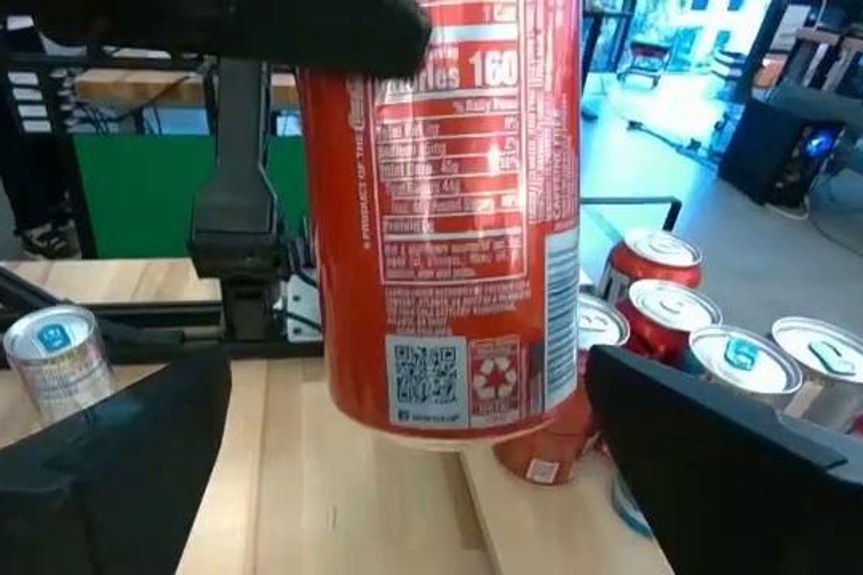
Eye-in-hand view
**If motion from the Coca-Cola can seen at (651, 256)'s position to the tall silver can seen at (839, 358)'s position continued one more equal step, would it end up to the left or right of the tall silver can seen at (839, 358)?**
right

**Suppose the Coca-Cola can seen at (651, 256) gets towed away from the tall silver can seen at (839, 358). Which side of the Coca-Cola can seen at (651, 256) is at the front, right or left?**
left

**If a waterline drawn on the image rose steadily from its bottom edge, which of the tall silver can seen at (839, 358) or the Coca-Cola can seen at (651, 256) would it reach first?**
the tall silver can

